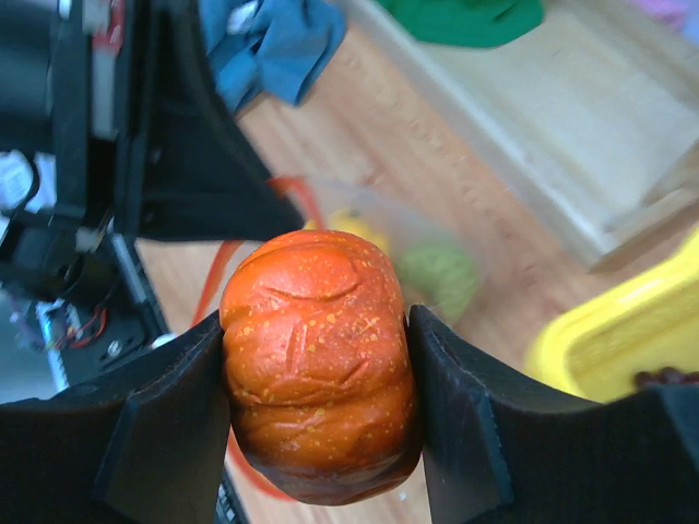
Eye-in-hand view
[request] How far from the camera would you say point 406,370 is? Reply in plain English.
[reply] Seen from the camera, point 406,370 lies at a depth of 112 millimetres.
[request] Tell me the distance between point 546,149 and point 31,121. Reply in plain English.
[reply] As the crow flies, point 546,149 to point 31,121 is 484 millimetres.
[request] What distance separates point 236,252 from the camera? Reply in plain English.
[reply] The estimated depth of point 236,252 from the camera is 227 millimetres.
[request] Camera distance of point 461,152? Reply in plain English.
[reply] Point 461,152 lies at roughly 506 millimetres from the camera.
